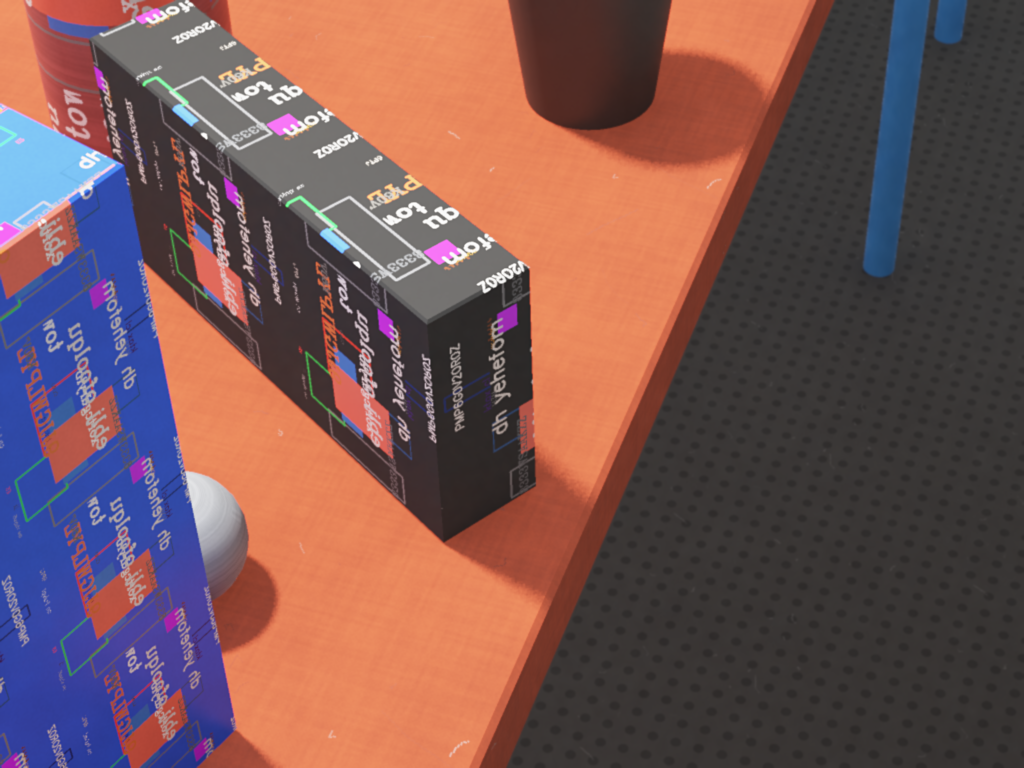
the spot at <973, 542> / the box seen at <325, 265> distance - 113.5 centimeters.
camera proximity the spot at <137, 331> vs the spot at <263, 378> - The spot at <137, 331>.
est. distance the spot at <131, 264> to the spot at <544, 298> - 26.4 centimeters.
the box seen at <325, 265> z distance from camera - 58.9 centimeters.
